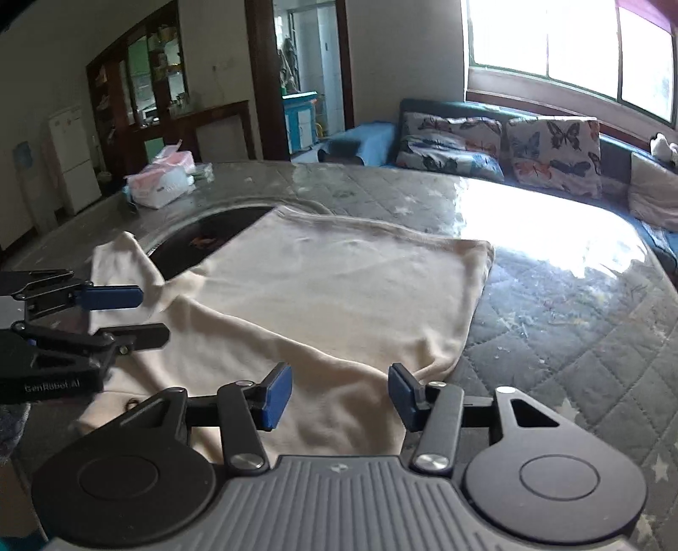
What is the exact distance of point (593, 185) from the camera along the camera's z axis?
1.253 meters

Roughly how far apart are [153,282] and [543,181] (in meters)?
1.783

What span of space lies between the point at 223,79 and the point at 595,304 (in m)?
2.867

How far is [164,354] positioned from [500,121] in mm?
1939

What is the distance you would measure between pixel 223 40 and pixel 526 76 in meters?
2.429

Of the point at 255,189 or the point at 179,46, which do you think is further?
the point at 179,46

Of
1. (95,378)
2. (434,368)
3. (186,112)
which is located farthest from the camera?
(186,112)

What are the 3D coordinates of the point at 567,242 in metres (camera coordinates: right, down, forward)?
(0.289, -0.066, 0.319)

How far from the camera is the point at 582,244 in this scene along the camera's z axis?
1.033 feet

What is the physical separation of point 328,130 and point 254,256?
13.788 ft

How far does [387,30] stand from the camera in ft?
4.795

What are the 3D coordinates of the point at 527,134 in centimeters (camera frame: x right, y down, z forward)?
(104.7, -89.1, 135.5)

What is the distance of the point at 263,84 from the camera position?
6.746 feet

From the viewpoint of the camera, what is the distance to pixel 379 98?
178.1cm

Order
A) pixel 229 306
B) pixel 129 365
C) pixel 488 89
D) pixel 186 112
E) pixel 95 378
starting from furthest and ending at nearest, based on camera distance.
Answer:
pixel 186 112 → pixel 488 89 → pixel 229 306 → pixel 129 365 → pixel 95 378

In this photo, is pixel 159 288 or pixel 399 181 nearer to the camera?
pixel 159 288

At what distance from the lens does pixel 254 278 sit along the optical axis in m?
0.297

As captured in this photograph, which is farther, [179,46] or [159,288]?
[179,46]

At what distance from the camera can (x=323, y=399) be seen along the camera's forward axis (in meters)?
0.180

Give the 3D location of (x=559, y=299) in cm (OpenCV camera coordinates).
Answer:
(20.4, 0.5, 24.1)

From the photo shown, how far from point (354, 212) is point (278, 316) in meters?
0.207

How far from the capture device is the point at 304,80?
3502mm

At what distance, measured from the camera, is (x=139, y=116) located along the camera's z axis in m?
3.045
